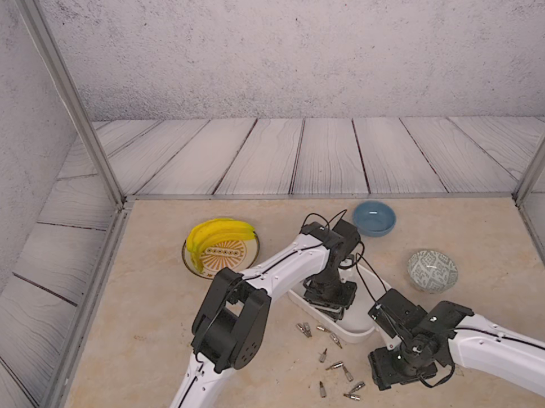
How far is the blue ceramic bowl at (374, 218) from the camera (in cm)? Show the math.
Edge pixels: (353, 218), (396, 218)
Real size ~ 11.5 cm
Size in pixels = 396 - 353 = 43 px
Focal length ~ 430 px
Distance = focal length * real size / size in pixels = 430 * 11.5 / 43 = 115.0 cm
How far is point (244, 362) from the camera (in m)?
0.631
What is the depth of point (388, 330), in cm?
69.2
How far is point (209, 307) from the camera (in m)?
0.622
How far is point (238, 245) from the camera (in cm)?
111.5
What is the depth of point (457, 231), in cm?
115.7
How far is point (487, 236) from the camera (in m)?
1.142
